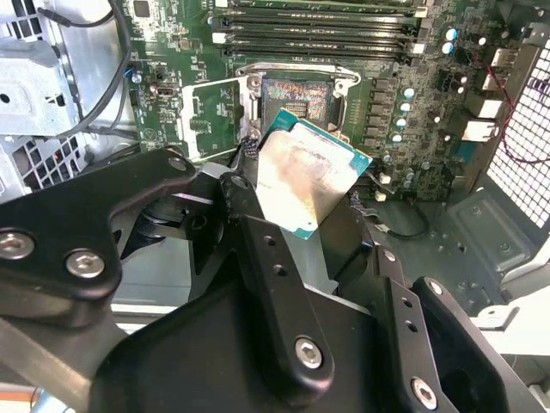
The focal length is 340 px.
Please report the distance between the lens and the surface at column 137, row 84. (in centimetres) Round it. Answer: Approx. 29 cm
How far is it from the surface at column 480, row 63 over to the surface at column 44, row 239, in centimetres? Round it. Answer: Approx. 31 cm
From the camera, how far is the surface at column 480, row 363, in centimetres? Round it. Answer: Approx. 9 cm
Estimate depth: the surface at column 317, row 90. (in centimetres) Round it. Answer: Approx. 28 cm
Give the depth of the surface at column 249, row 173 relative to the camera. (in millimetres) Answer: Approx. 130 mm
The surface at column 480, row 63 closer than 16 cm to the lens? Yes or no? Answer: No
